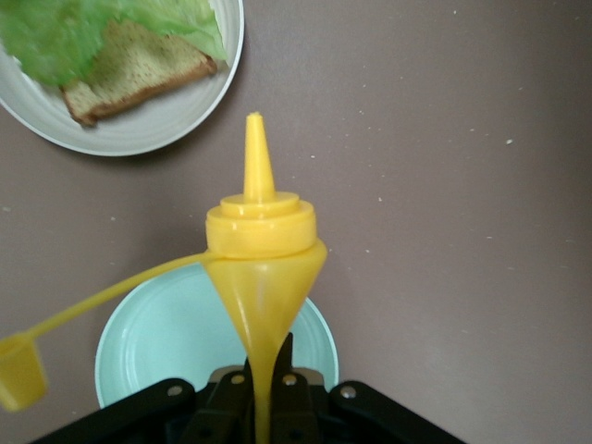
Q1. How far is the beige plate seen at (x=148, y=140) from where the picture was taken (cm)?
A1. The depth is 28 cm.

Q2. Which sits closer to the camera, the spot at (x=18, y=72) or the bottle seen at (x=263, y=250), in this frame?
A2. That's the bottle seen at (x=263, y=250).

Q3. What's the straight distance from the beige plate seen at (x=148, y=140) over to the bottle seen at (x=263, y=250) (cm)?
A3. roughly 21 cm

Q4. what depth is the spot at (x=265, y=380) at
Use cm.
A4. 12 cm or so.

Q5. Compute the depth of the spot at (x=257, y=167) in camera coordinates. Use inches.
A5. I'd estimate 5 in.

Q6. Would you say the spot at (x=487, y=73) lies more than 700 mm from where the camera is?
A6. No

